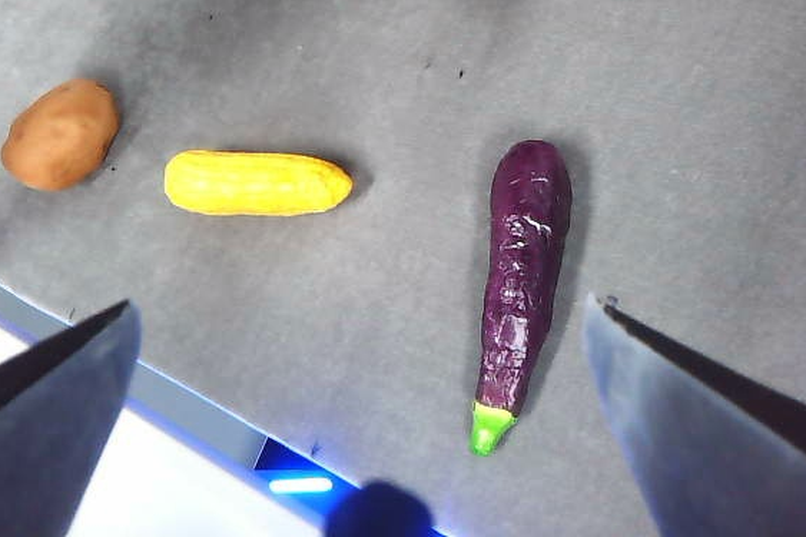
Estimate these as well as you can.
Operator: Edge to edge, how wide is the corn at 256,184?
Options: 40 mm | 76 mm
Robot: 40 mm
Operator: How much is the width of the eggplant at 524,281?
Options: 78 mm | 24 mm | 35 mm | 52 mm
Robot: 35 mm
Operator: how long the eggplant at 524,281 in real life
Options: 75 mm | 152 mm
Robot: 152 mm
